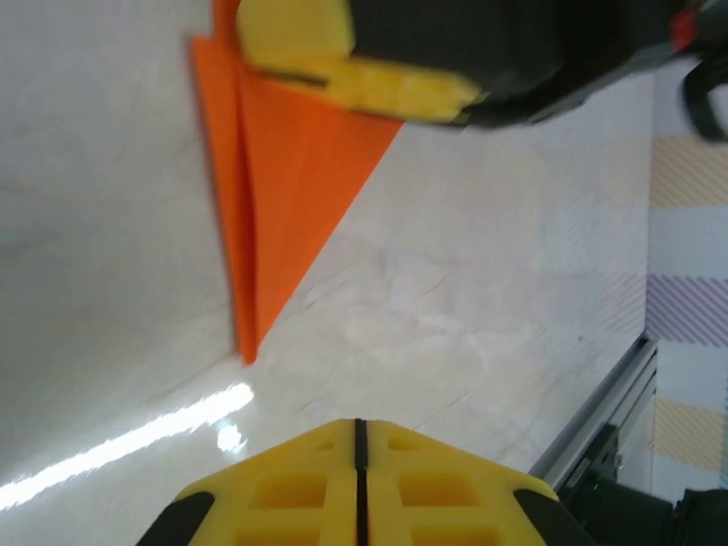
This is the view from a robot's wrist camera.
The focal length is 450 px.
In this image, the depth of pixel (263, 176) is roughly 134 millimetres.
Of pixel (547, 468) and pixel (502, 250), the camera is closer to pixel (502, 250).
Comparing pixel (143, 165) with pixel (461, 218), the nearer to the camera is pixel (143, 165).
